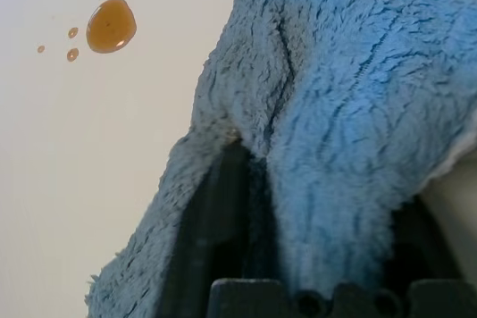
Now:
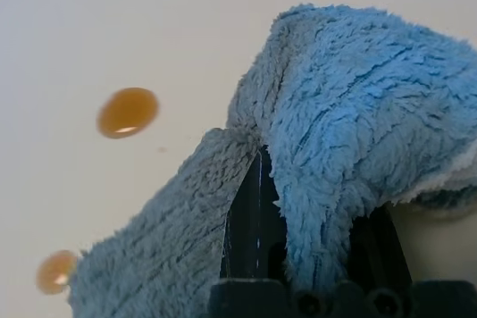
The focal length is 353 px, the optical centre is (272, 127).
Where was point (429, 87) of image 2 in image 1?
moved
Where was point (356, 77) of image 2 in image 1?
moved
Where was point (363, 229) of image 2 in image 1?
on the gripper
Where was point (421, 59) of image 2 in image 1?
moved
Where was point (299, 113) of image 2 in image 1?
moved
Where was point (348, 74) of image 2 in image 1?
moved
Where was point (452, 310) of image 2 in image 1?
on the gripper
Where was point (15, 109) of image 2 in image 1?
out of view
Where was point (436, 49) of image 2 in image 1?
moved
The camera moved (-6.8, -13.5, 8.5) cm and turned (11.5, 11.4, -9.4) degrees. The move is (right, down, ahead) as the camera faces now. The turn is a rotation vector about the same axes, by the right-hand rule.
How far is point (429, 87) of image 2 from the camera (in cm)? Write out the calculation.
Match in image 1: it moved, so can't triangulate
Depth by eye ≈ 7.6 cm
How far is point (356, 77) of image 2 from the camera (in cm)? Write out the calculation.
Match in image 1: it moved, so can't triangulate
Depth by eye ≈ 8.0 cm
